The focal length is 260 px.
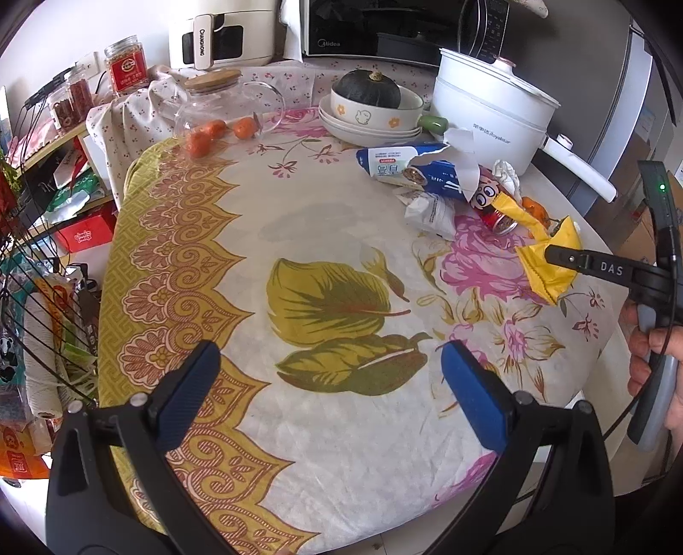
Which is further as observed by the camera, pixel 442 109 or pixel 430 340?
pixel 442 109

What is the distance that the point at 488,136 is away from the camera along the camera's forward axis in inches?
12.19

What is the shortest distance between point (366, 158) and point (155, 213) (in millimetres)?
269

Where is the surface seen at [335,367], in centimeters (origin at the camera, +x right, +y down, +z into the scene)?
(0.4, 7.3, 18.4)

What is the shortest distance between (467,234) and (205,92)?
1.232ft

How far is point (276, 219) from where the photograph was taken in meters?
0.270

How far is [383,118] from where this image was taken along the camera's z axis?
319mm

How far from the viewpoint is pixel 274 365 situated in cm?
18.2

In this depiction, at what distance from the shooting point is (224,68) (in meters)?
0.370

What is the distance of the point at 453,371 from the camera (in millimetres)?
96

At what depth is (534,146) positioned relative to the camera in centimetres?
30.3

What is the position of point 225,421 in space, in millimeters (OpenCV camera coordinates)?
(-74, 108, 153)

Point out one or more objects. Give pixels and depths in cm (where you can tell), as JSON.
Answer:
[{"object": "table", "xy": [179, 256], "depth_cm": 23.4}, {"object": "wire rack", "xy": [34, 299]}]

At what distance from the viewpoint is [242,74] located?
379 mm

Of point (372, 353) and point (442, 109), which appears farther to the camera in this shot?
point (442, 109)

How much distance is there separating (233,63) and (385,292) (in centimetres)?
51.2

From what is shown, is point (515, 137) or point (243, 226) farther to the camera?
point (515, 137)
